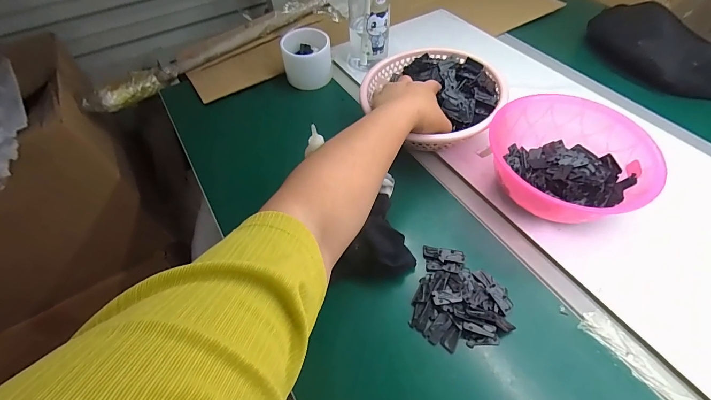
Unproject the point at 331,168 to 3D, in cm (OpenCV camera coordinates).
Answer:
(-2.2, -2.9, 32.0)

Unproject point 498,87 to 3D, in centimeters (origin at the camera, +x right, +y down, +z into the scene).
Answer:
(20.6, -16.2, 49.8)

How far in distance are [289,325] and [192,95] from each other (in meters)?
0.552

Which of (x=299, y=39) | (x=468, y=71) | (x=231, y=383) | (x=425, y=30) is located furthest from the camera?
(x=425, y=30)

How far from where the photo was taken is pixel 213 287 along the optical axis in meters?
0.198

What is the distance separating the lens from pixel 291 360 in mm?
215

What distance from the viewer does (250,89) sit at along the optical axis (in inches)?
25.75

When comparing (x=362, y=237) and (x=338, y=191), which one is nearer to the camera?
(x=338, y=191)

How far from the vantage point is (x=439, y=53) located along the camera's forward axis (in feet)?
1.823

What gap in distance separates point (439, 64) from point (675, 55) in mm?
394

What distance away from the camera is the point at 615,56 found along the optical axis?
628 mm

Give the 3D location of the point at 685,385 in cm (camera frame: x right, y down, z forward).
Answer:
(31.8, 17.8, 33.4)

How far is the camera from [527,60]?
655 mm

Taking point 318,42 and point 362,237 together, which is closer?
point 362,237

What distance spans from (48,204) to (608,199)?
0.853 meters

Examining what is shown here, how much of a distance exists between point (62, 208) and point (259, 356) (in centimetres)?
64.7

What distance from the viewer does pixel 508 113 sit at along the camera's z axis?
46.9 centimetres

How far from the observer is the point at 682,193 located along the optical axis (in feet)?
1.590

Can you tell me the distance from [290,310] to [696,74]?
2.454ft

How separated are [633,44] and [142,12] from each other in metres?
0.984

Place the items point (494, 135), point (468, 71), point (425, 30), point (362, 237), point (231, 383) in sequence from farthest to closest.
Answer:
point (425, 30) → point (468, 71) → point (494, 135) → point (362, 237) → point (231, 383)

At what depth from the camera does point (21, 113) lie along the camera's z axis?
1.837 ft

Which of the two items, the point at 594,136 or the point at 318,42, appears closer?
the point at 594,136
